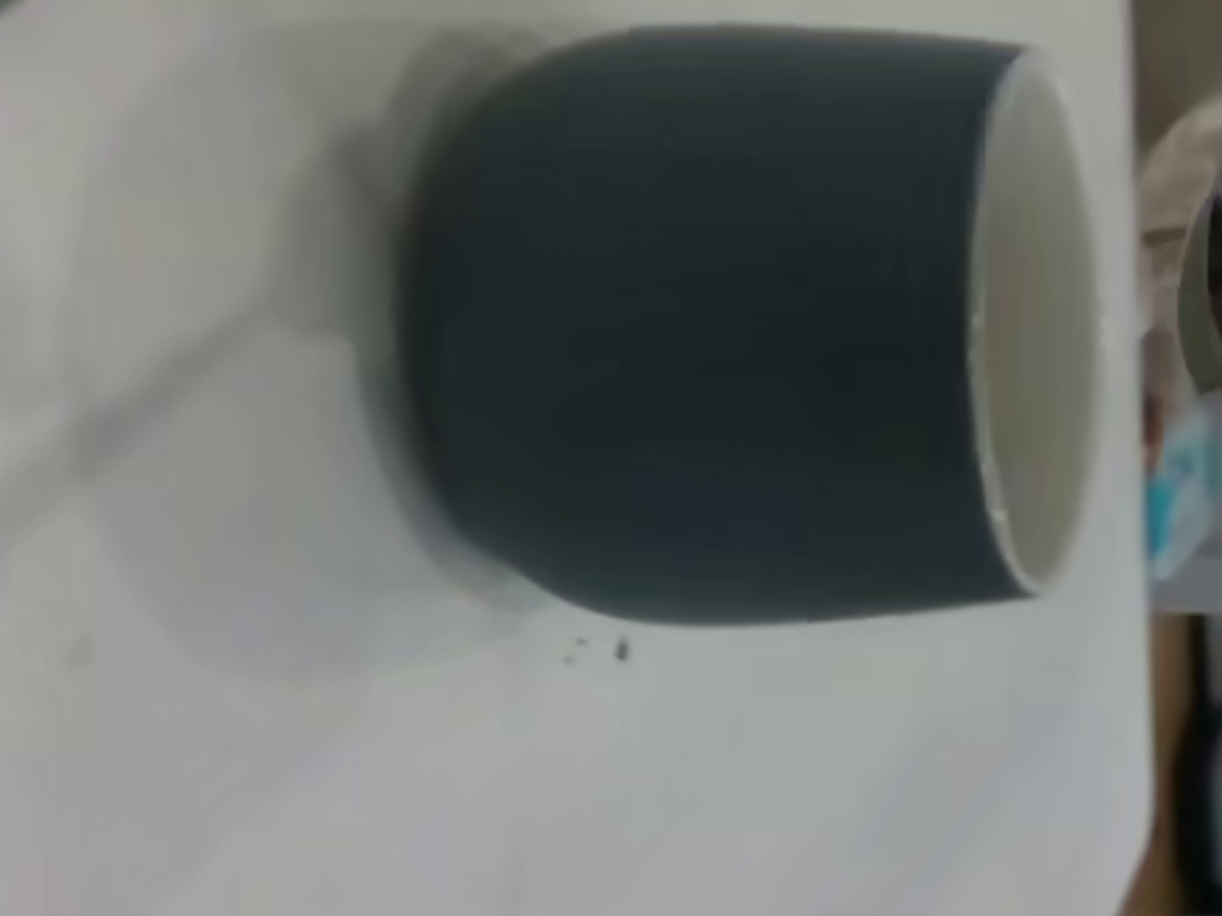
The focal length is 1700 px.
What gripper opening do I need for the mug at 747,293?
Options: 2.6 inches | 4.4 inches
4.4 inches

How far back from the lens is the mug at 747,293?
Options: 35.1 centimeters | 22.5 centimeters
22.5 centimeters

